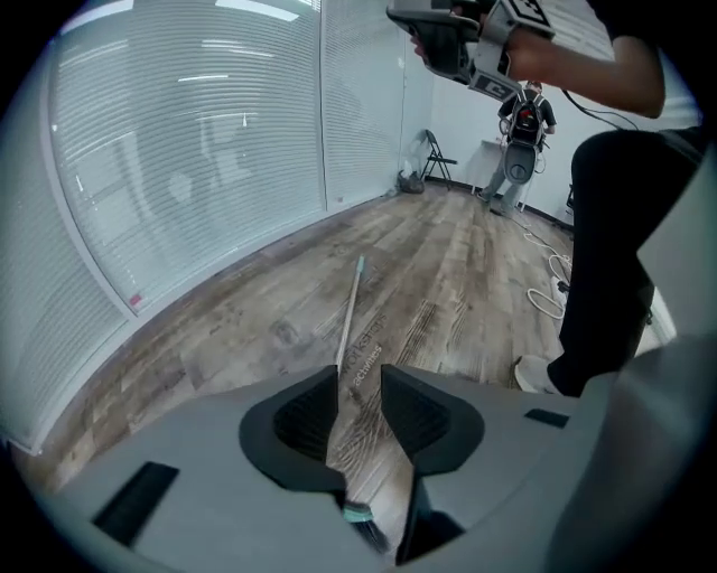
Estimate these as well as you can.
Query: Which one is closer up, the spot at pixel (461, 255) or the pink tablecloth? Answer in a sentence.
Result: I'd need a view that shows the pink tablecloth, and this one doesn't.
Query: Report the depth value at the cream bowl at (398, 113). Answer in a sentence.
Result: I don't see a cream bowl.
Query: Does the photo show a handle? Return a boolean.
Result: True
